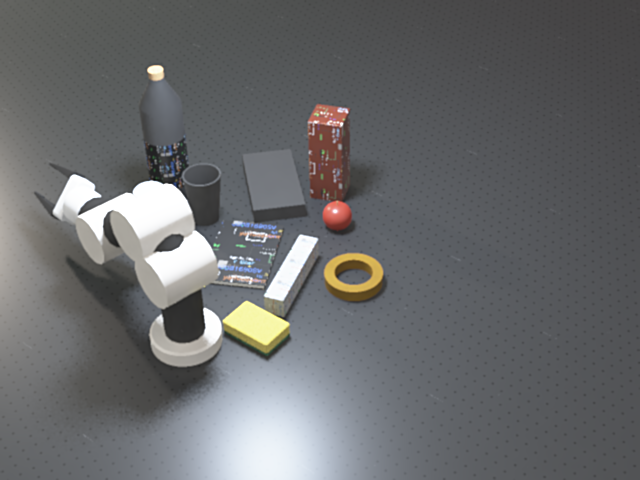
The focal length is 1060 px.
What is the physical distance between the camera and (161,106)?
2147mm

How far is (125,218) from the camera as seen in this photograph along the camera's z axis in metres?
1.793

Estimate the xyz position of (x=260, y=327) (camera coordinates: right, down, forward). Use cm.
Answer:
(-11.0, 16.1, 195.5)

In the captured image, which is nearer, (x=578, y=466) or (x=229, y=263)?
(x=578, y=466)

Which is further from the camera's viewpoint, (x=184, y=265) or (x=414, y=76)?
(x=414, y=76)

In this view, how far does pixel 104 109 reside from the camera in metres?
2.602

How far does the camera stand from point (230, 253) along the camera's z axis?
84.74 inches

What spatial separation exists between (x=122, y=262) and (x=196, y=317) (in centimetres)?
32.7

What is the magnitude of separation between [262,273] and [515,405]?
22.42 inches

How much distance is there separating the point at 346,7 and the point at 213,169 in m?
0.975

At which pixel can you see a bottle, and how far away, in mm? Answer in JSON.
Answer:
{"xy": [163, 132], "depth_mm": 2178}

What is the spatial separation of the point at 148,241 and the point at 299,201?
51.5 centimetres

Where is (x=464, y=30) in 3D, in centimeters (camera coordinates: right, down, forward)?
(39.2, -56.8, 287.4)

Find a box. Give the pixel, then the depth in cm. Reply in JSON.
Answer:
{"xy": [329, 152], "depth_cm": 221.6}

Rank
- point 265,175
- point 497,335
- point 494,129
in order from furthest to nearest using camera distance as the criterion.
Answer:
point 494,129 > point 265,175 > point 497,335

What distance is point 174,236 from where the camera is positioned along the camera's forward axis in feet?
5.994

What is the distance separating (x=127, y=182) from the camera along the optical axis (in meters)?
2.366

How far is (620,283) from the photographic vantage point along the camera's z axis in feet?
6.805

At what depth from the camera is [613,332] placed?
1.970m
